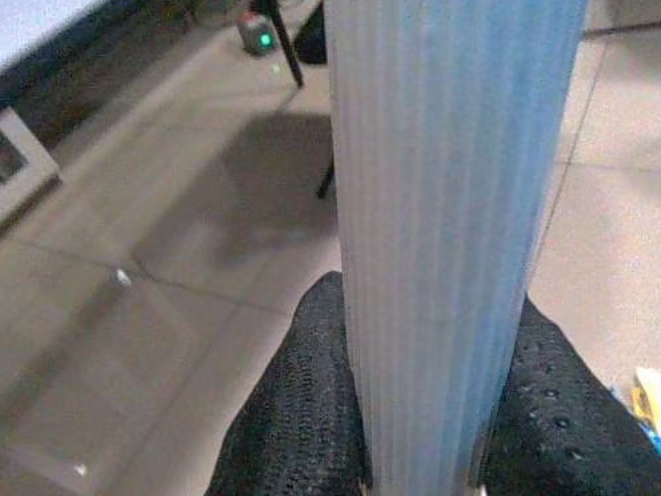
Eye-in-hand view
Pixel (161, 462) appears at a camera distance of 89.1 cm.
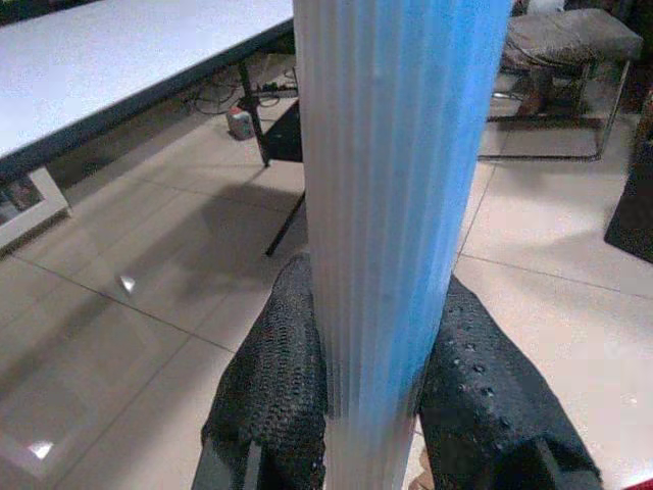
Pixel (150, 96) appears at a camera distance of 47.8 cm.
